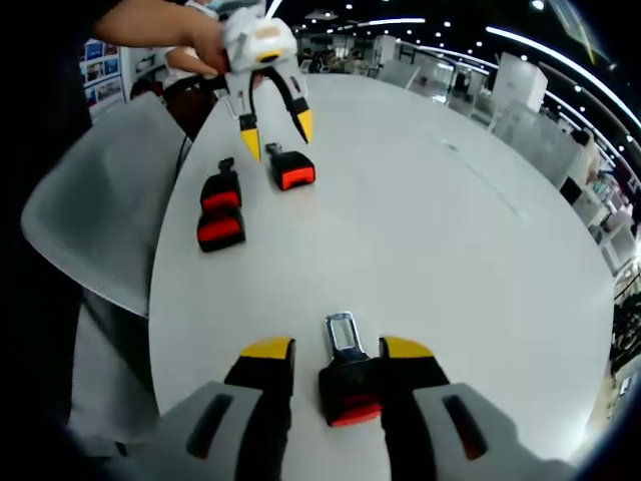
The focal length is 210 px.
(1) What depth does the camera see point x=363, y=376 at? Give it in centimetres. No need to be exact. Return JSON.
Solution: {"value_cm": 12}
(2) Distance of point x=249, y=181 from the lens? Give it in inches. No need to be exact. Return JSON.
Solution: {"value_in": 11}
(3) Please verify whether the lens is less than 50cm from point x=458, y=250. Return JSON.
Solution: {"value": true}
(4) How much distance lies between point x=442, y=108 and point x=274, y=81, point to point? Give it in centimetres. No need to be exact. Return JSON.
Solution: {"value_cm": 101}
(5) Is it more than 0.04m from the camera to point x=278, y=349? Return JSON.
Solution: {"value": true}
